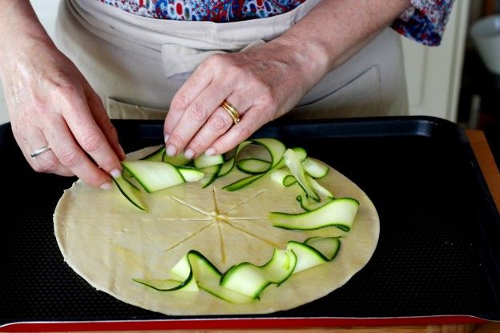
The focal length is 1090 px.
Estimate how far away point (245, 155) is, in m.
1.087
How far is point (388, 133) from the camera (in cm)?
110.3
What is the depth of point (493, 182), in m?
1.075
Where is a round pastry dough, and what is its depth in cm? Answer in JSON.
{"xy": [205, 231], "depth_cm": 97.5}
